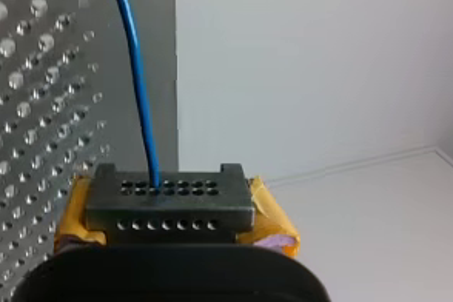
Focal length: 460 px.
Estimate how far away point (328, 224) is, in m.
1.195
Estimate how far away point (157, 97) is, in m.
0.289
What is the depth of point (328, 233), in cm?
116.9
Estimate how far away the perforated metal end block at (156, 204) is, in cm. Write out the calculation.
Actual size: about 4.0 cm
Endpoints: (87, 204), (251, 204)
Apparent size = 251 - 87 = 164 px
Depth = focal length * actual size / apparent size = 460 * 4.0 / 164 = 11.2 cm
